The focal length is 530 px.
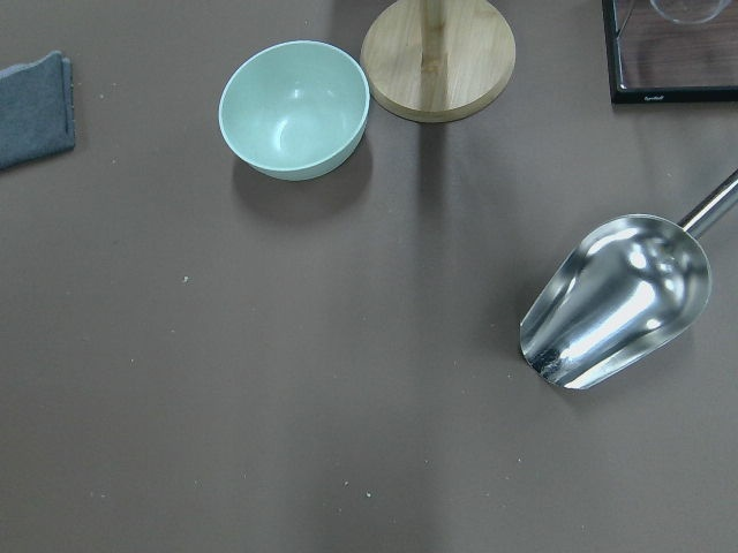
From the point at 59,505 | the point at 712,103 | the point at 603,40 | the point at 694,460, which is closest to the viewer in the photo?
the point at 694,460

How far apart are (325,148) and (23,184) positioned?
0.32 m

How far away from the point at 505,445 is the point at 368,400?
112 mm

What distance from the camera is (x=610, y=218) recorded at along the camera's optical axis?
45.4cm

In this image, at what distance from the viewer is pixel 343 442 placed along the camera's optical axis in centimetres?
42.5

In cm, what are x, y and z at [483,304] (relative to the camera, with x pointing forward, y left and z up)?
(44.5, -9.4, -2.5)

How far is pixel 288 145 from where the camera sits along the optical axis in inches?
19.98

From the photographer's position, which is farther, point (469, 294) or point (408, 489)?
point (469, 294)

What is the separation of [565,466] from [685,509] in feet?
0.28

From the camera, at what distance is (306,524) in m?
0.41

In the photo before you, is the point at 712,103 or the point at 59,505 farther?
the point at 712,103

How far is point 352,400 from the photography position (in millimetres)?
435

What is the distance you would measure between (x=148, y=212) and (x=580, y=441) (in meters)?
0.43

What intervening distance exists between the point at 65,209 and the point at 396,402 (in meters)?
0.38

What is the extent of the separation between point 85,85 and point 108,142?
83 mm

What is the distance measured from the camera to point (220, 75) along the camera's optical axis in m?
0.55

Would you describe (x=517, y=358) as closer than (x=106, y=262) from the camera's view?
Yes

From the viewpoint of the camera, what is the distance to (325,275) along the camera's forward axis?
0.47m

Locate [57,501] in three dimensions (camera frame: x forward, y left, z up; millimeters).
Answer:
(439, 259, -188)

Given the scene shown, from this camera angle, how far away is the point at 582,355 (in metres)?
0.40

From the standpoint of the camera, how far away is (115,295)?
0.49 meters

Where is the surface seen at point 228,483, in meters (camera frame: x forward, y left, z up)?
(0.427, 0.113, -0.167)

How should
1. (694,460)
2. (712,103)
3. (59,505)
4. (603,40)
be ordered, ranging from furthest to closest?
(603,40) > (712,103) > (59,505) > (694,460)
